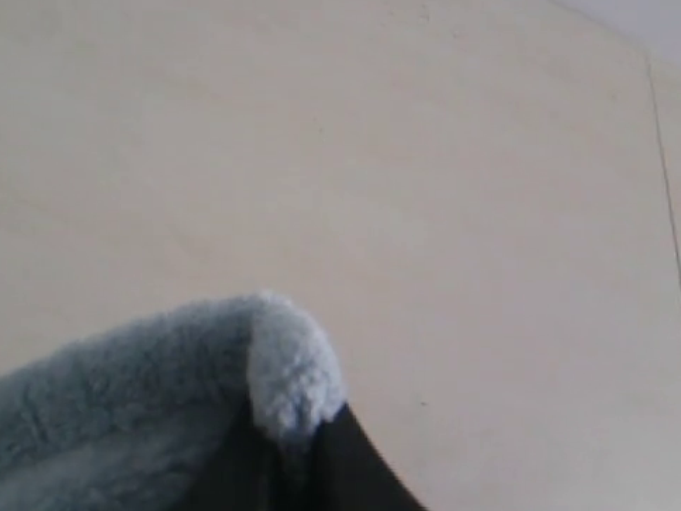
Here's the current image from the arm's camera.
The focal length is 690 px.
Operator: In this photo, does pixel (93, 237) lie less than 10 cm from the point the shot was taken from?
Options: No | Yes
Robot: No
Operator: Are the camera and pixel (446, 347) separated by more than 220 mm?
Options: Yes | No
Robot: Yes
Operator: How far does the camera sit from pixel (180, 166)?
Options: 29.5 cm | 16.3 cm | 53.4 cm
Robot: 29.5 cm
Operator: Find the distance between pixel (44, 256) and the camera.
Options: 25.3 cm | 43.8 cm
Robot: 25.3 cm
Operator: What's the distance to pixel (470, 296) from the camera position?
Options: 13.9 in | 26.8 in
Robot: 13.9 in
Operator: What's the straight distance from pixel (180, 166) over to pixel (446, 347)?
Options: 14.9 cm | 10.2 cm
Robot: 14.9 cm
